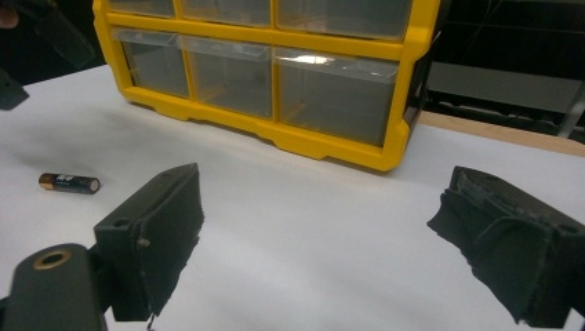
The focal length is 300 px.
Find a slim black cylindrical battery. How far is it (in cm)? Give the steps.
Location: (57, 182)
Edge pixels: (39, 180), (99, 186)
Apparent size = √((99 − 39)² + (186 − 180)²) = 60 px
Actual size ≈ 5.2 cm
Depth = focal length × actual size ÷ apparent size = 300 × 5.2 ÷ 60 = 26.0 cm
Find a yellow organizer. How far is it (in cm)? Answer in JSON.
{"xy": [291, 71], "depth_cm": 29.1}
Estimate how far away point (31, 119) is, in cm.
38.9
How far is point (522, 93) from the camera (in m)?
1.47
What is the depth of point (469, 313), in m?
0.17
